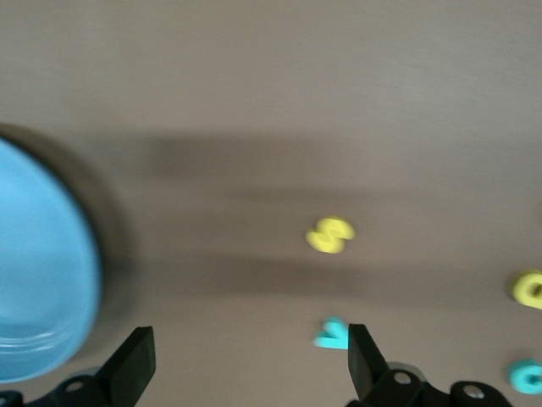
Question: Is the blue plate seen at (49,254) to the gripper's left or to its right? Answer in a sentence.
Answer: Relative to the gripper, the blue plate seen at (49,254) is on the left.

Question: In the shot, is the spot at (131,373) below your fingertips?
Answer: Yes.

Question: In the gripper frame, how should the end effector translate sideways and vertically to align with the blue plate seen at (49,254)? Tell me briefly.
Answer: The gripper should go 153 mm left and 21 mm up.

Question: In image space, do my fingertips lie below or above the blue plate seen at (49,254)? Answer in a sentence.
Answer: The fingertips appear below the blue plate seen at (49,254) in the picture.

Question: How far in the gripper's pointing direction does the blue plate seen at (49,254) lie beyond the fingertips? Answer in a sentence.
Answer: The forward distance from the fingertips along the tool axis to the blue plate seen at (49,254) is 75 mm.

